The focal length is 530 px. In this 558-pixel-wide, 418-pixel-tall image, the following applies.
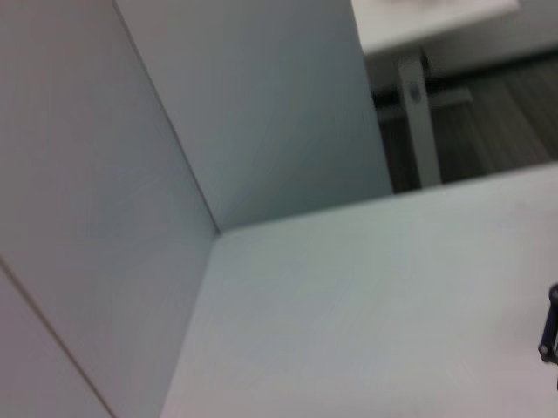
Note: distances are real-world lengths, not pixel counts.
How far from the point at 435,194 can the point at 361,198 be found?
288mm

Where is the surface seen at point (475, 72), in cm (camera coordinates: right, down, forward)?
(79.1, -54.3, 209.7)

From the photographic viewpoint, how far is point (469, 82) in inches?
82.13

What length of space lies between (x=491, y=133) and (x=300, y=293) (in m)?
1.367

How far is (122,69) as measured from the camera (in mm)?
644

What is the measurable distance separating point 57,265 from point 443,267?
1.331 feet

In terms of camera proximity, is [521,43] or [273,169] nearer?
[273,169]

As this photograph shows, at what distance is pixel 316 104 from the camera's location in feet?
2.827

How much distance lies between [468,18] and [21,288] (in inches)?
43.70

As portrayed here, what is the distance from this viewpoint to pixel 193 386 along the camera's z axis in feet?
1.912

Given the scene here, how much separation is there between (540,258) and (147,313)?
0.436m

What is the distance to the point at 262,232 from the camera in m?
0.766

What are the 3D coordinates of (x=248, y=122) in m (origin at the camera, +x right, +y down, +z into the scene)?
(-0.039, -0.137, 0.814)

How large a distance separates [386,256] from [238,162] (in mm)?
300

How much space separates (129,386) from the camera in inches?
21.73

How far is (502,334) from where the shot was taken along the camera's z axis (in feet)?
1.691

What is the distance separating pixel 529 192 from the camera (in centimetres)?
66.1

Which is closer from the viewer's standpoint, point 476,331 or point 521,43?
point 476,331

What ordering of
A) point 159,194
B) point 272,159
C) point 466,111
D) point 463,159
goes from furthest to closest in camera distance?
point 466,111
point 463,159
point 272,159
point 159,194

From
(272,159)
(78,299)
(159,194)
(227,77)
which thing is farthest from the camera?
(272,159)

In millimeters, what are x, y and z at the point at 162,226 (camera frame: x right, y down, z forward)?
(-142, 20, 682)

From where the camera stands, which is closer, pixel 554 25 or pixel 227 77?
pixel 227 77

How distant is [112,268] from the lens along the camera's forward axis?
551 mm
